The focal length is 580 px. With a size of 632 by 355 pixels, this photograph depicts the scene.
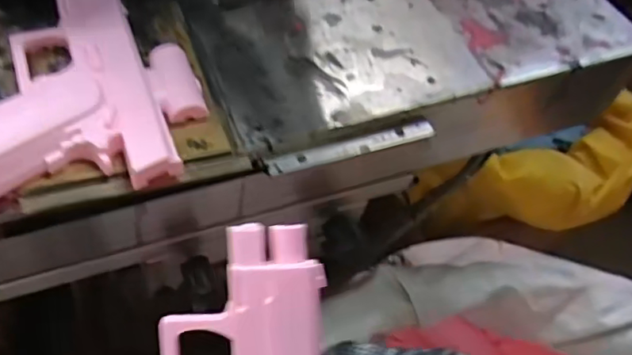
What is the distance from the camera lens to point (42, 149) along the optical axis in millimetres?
255

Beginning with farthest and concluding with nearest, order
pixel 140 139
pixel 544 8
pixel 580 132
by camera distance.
pixel 580 132, pixel 544 8, pixel 140 139

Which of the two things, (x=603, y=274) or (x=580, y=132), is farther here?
(x=580, y=132)

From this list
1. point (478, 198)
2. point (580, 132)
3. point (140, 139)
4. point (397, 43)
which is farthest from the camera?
point (580, 132)

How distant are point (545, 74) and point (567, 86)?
2.4cm

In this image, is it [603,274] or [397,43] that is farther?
[603,274]

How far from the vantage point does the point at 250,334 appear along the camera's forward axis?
0.225 meters

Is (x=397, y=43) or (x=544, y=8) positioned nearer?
(x=397, y=43)

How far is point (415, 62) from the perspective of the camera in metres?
0.374

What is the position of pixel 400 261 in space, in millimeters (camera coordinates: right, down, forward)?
(76, 82, 584)

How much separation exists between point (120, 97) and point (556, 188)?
58.7cm

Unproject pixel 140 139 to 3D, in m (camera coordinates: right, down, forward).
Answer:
(-0.082, -0.018, 0.266)

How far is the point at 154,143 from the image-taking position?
266 millimetres

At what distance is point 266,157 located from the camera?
1.050 feet

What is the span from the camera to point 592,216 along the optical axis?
2.514 ft

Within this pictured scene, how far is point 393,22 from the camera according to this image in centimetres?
39.3

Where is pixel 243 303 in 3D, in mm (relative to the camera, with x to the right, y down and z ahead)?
(-29, 49, 225)

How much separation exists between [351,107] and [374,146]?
1.00 inches

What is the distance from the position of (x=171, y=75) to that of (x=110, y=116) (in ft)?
0.156

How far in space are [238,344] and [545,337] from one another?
305mm

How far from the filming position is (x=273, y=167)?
0.319 metres

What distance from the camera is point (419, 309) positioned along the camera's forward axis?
0.425 meters

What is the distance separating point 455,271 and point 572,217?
36.9cm
